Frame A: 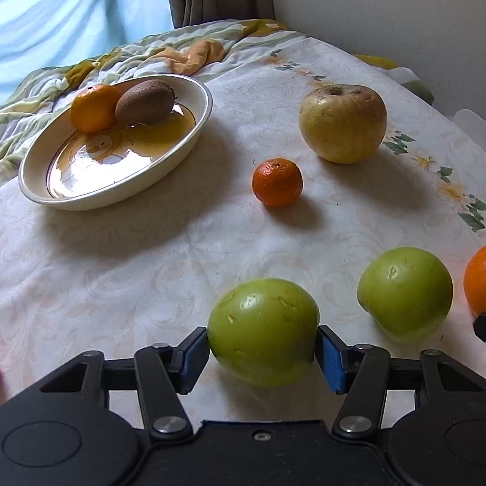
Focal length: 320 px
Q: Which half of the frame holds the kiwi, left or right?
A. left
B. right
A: A. left
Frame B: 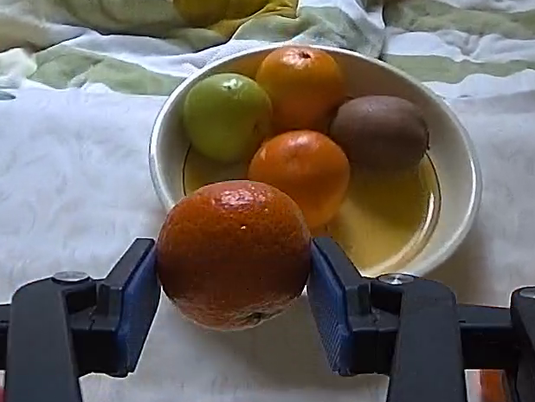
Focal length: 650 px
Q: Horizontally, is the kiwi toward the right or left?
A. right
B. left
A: A. right
